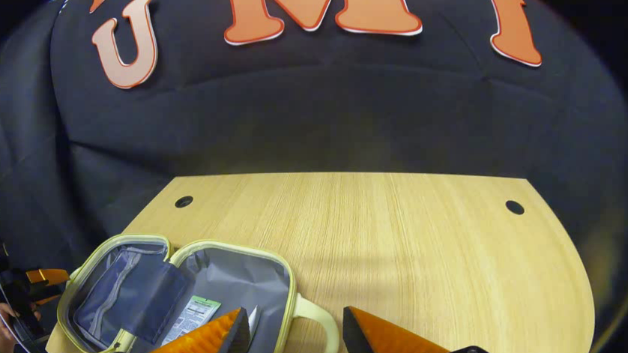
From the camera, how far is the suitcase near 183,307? Estimated at 267 millimeters.
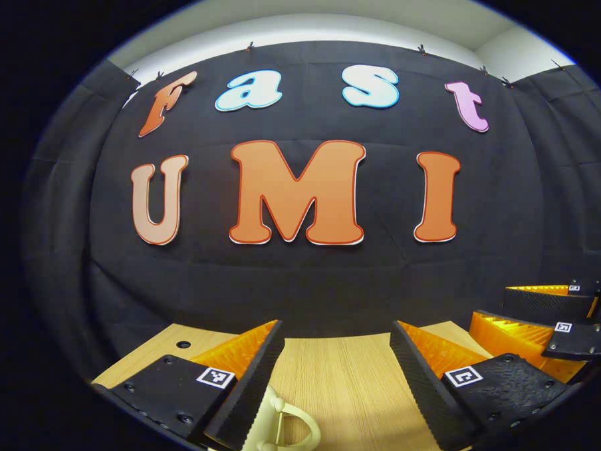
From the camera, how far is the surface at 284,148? Estimated at 536 millimeters.
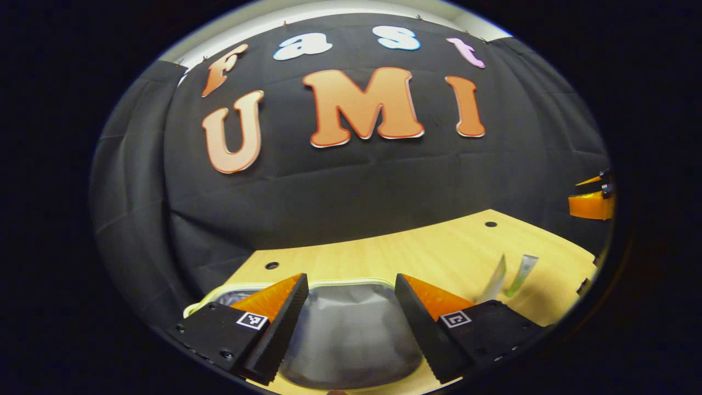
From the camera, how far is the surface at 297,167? Estimated at 534 millimeters.
